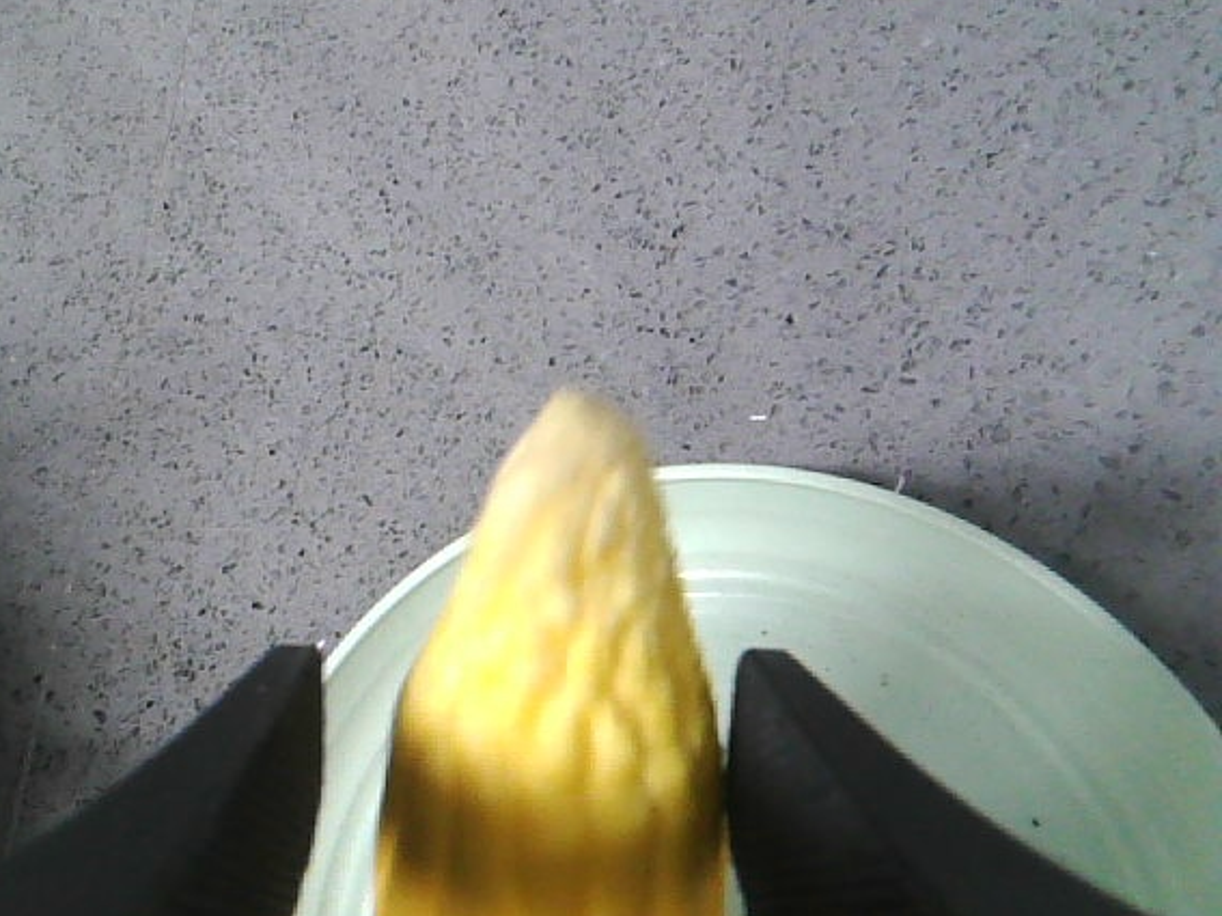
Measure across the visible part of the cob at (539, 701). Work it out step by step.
Physical size: about 3.3 cm
Endpoints: (401, 701), (712, 701)
Apparent size = 712 - 401 = 311 px
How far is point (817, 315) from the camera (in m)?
0.264
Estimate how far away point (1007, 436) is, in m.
0.237
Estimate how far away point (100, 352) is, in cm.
33.3
